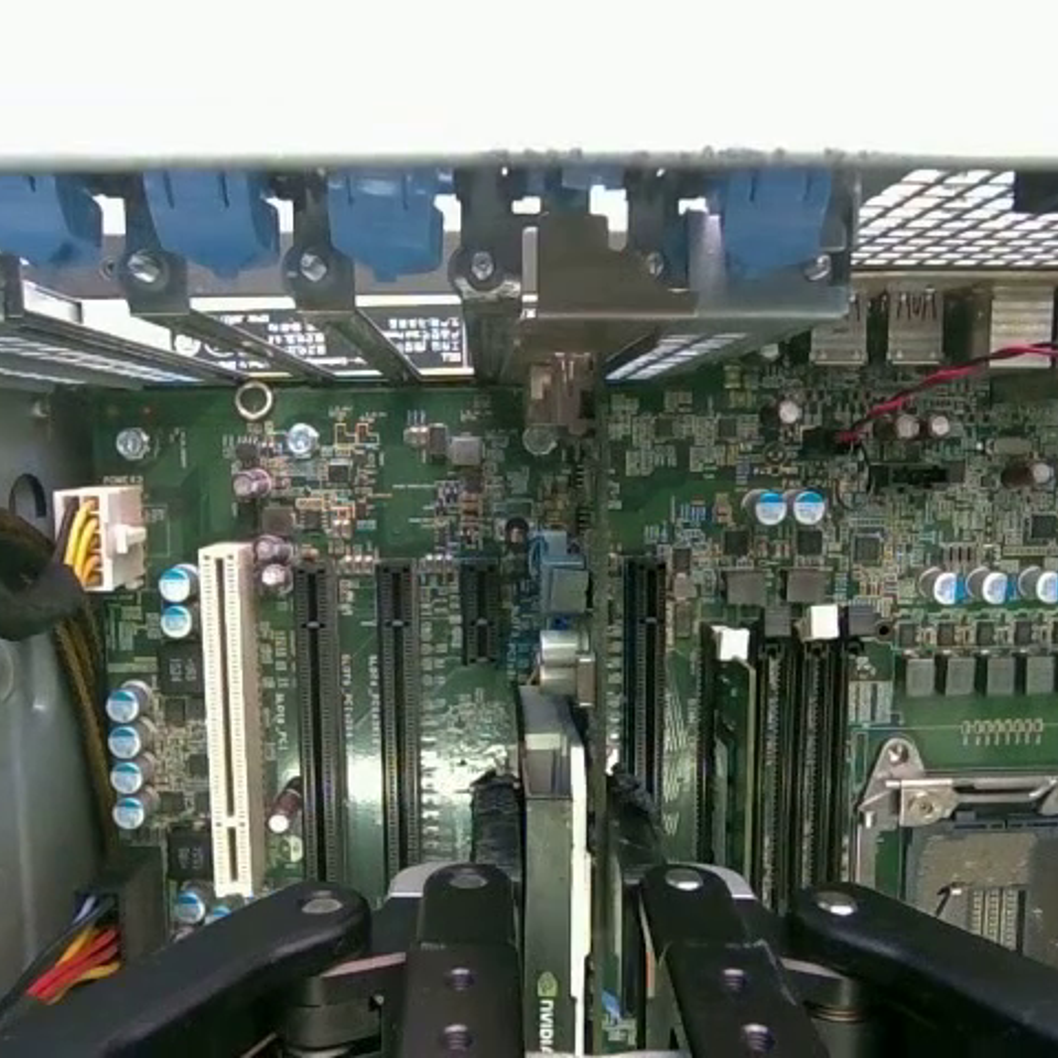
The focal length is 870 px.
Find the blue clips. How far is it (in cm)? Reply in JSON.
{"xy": [206, 221], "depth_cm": 9.1}
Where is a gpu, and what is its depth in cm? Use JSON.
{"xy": [554, 926], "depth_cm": 13.7}
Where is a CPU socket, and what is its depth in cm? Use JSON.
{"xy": [988, 849], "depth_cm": 22.7}
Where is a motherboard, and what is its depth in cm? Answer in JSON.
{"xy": [867, 552], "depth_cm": 21.9}
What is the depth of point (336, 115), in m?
0.063
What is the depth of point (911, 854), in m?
0.226
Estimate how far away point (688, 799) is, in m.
0.224
